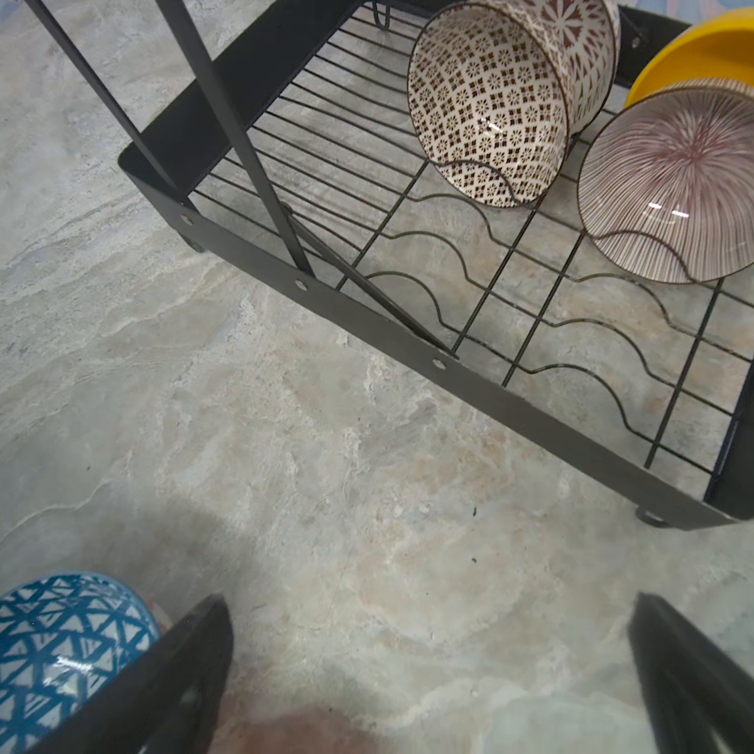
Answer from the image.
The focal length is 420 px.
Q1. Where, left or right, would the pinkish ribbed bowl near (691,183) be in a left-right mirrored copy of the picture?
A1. left

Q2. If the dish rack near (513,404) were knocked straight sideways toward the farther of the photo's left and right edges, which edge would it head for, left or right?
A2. left

